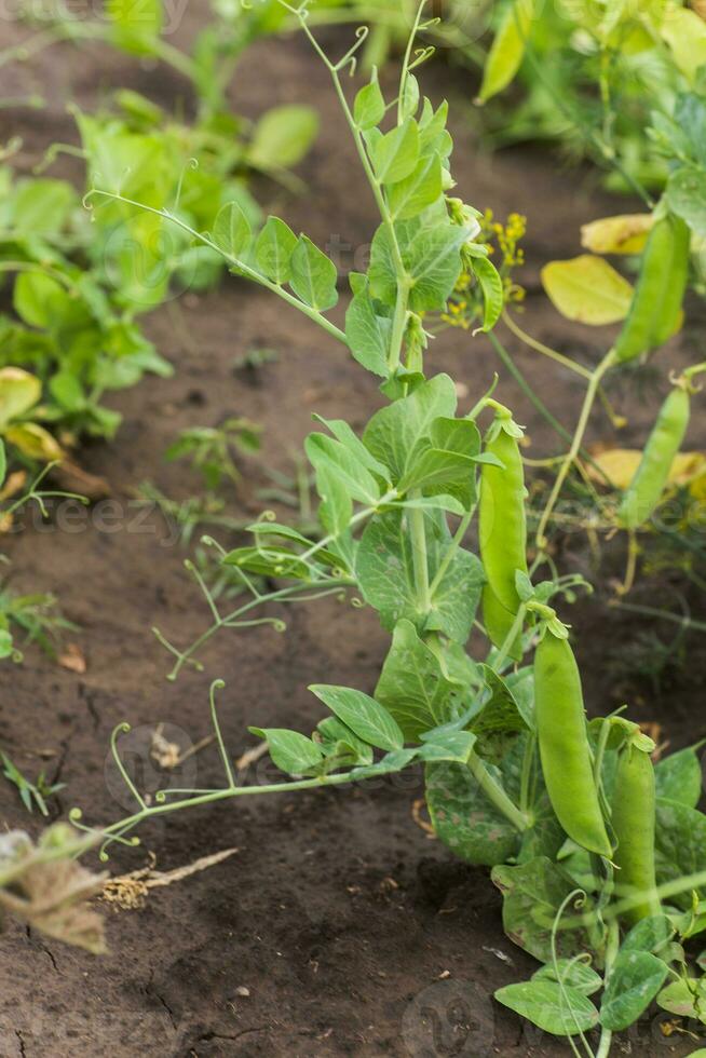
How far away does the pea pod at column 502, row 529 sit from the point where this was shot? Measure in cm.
Around 62.4 centimeters.
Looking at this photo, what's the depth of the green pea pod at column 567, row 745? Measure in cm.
Around 61.3 centimeters.
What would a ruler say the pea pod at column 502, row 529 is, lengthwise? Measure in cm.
Around 7.3 centimeters.
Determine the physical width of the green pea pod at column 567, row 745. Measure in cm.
Around 1.4 centimeters.
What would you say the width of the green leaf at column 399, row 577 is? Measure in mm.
Around 44 millimeters.
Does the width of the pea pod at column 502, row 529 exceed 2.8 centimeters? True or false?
False.
